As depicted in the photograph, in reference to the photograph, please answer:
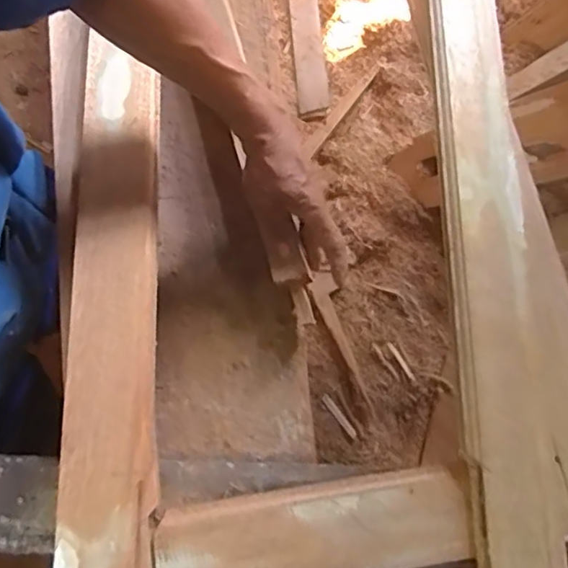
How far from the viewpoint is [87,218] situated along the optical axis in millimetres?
514

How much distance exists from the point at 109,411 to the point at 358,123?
0.894 m

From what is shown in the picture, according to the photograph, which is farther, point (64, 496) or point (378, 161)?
point (378, 161)

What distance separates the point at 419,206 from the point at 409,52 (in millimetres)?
367

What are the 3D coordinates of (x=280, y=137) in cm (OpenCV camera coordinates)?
(-0.3, -13.4, 49.9)

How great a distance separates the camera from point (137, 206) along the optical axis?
527mm

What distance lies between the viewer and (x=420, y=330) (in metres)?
1.071

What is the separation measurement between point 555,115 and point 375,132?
0.398 meters

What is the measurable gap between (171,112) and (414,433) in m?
0.691

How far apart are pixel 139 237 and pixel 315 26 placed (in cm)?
97.4

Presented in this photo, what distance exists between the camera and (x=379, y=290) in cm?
109.5

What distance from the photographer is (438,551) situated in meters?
0.522

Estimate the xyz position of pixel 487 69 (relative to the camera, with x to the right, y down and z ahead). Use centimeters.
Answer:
(21.5, -22.9, 58.1)

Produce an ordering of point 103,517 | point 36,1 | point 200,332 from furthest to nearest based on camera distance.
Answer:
1. point 200,332
2. point 103,517
3. point 36,1

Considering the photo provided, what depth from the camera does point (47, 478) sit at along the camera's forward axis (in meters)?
0.538

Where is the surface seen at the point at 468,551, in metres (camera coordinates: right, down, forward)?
(0.155, 0.217, 0.523)

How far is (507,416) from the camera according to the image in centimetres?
51.9

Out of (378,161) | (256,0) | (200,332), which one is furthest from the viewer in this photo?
(378,161)

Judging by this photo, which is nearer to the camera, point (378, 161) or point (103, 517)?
point (103, 517)

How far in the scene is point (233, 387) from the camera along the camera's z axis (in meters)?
0.600

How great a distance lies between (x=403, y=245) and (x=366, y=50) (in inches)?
18.73

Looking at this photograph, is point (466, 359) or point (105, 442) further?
point (466, 359)

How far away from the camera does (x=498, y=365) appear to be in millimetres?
527
